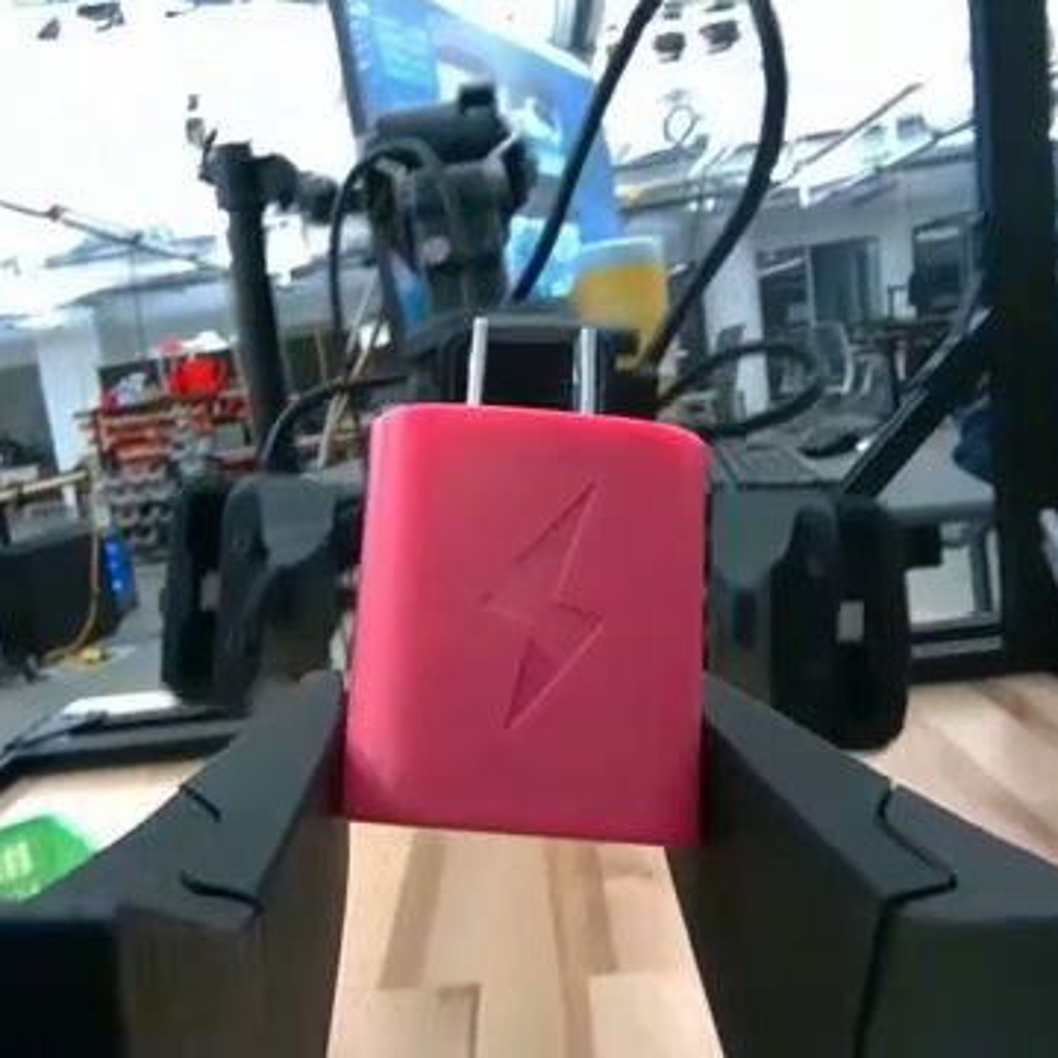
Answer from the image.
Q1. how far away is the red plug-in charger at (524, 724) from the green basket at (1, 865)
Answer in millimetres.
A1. 472

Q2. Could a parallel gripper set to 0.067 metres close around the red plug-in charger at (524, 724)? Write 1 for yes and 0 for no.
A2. 1

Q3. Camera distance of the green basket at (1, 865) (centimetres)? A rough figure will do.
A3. 47

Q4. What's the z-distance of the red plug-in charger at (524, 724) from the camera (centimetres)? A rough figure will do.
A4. 8

